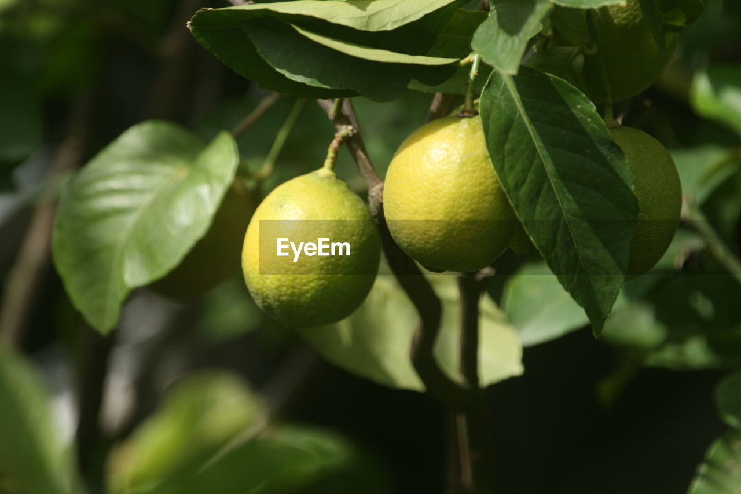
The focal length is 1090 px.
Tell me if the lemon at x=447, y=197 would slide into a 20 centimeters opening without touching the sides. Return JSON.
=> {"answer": true}
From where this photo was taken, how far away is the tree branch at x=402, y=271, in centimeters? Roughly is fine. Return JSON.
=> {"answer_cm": 51}
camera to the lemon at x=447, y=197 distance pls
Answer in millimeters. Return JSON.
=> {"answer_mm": 446}
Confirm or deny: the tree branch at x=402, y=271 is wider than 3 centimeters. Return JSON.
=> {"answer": false}
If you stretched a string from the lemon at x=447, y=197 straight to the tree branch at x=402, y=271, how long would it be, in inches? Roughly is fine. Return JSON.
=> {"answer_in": 3}
